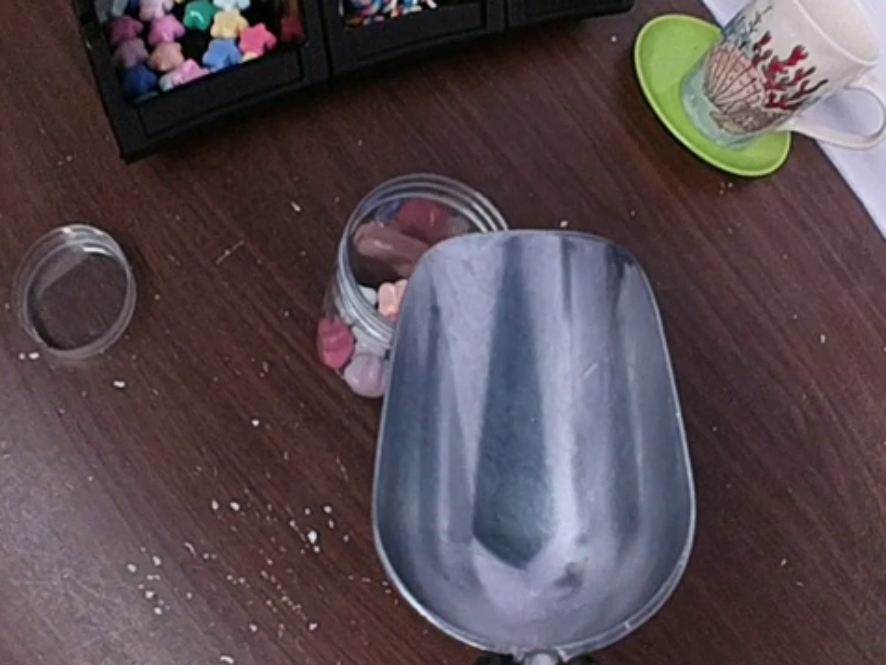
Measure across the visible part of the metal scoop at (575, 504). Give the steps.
Physical size: about 5.8 cm
Opposite edges: (375, 504), (693, 504)
Size in pixels = 693 - 375 = 318 px
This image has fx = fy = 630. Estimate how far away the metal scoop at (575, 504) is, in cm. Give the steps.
Depth = focal length * physical size / size in pixels = 630 * 5.8 / 318 = 11.5 cm
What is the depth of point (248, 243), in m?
0.306
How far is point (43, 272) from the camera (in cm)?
25.7
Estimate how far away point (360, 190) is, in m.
0.338
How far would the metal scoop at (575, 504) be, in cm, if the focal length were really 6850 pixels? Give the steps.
Depth = focal length * physical size / size in pixels = 6850 * 5.8 / 318 = 124.9 cm
